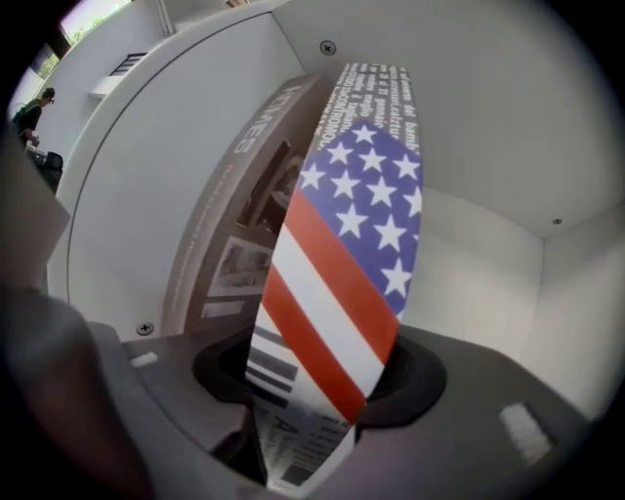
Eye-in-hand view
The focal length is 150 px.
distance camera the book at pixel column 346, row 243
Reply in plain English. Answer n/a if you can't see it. Looks like 4.4 cm.
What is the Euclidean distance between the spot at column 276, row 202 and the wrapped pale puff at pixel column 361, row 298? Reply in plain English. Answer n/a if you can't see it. n/a
